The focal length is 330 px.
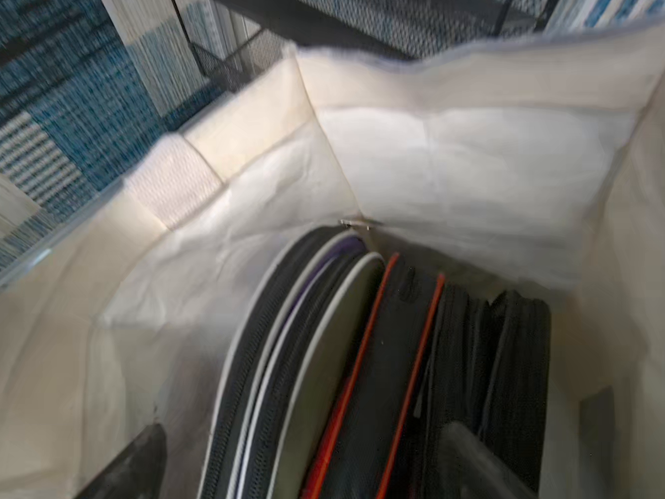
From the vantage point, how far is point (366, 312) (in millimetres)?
192

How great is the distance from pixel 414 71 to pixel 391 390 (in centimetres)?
13.2

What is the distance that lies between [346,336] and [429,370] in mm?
44

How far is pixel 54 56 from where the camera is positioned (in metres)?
0.369

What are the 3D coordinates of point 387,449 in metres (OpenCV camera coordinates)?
(0.024, 0.085, 0.153)

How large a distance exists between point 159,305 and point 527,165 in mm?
199

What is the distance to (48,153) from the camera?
41.2cm

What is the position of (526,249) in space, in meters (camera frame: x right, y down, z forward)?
(0.108, 0.001, 0.198)

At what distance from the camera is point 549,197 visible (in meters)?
0.158

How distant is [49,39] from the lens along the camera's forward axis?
358 mm

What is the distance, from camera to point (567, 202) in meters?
0.157

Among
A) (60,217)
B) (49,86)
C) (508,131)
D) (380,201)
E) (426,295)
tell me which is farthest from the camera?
(60,217)

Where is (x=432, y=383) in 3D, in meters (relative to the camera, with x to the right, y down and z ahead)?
(0.049, 0.063, 0.171)

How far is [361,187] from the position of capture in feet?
0.703

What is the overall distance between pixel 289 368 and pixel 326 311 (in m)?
0.031

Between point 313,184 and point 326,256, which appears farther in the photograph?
point 313,184

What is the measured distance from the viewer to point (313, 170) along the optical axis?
0.200m

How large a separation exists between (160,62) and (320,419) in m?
0.515

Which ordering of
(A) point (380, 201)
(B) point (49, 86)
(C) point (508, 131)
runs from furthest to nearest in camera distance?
(B) point (49, 86) → (A) point (380, 201) → (C) point (508, 131)

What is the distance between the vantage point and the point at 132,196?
0.170m

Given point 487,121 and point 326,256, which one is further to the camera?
point 326,256

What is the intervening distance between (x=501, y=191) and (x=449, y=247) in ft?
0.213
